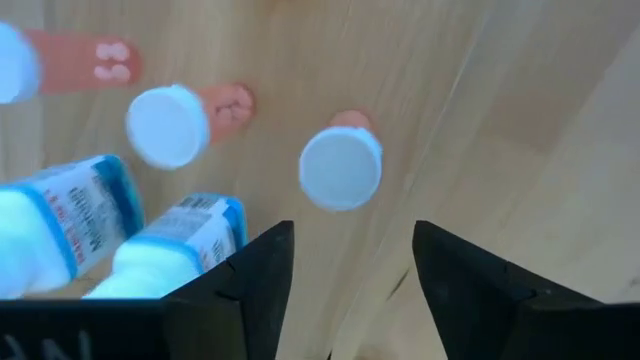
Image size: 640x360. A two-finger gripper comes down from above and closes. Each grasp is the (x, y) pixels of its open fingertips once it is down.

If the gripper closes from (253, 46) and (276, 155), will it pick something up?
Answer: No

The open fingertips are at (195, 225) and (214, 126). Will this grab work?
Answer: No

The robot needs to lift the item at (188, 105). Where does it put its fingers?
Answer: [[180, 56], [228, 168]]

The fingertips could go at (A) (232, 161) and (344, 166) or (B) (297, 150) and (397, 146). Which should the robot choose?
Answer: B

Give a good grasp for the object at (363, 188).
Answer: [[289, 144], [406, 152]]

